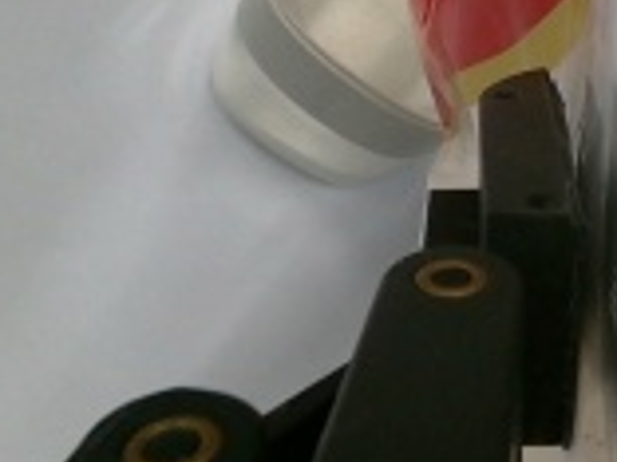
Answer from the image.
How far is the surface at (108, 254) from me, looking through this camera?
293 mm
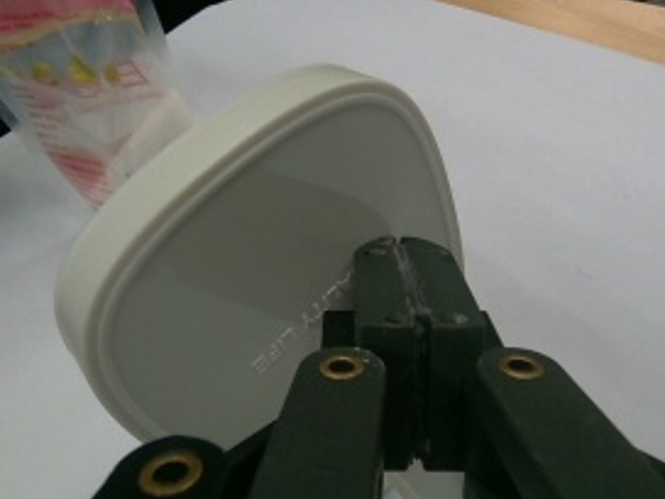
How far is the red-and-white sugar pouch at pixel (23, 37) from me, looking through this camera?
251 mm
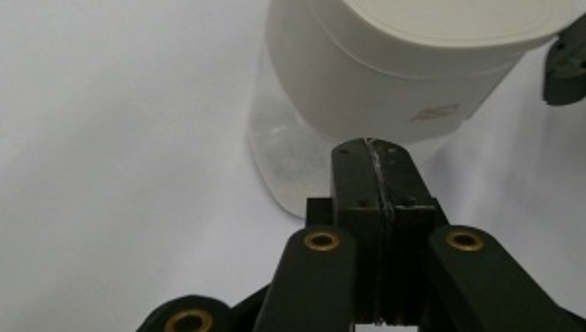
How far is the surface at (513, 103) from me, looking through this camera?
267 mm
